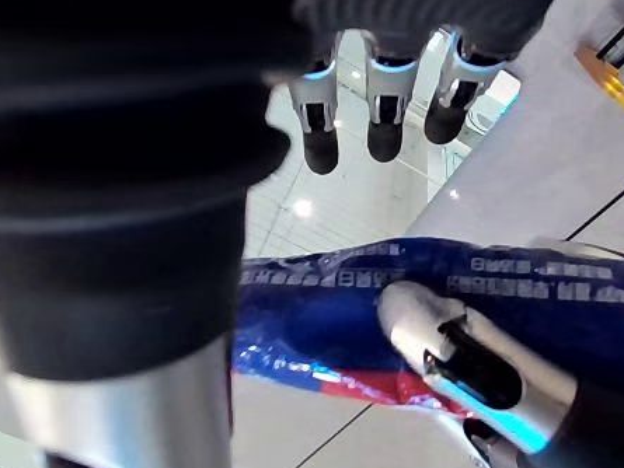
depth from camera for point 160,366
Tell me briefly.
About 6 cm.
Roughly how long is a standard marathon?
A standard marathon is about 42.2 kilometres long.
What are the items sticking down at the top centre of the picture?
Robotic fingers with dark tips
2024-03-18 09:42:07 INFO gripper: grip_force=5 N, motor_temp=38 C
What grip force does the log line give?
5 N
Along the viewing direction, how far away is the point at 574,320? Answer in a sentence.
It's roughly 8 cm from the lens.
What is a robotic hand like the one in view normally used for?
It is used for grasping and handling objects.
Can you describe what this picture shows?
A robotic hand with black and silver fingers is by a shiny blue and red package with rows of pale printed text, above a light tiled surface.
